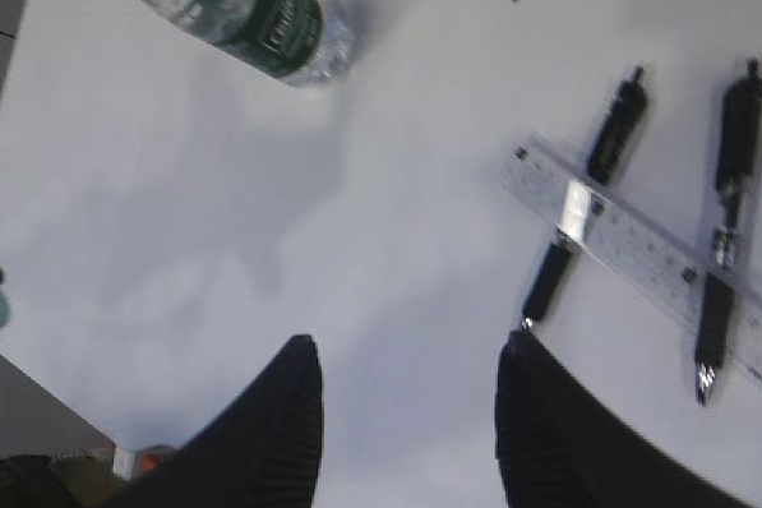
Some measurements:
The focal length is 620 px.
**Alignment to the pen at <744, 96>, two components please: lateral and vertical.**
Right 5.9 in / up 0.4 in.

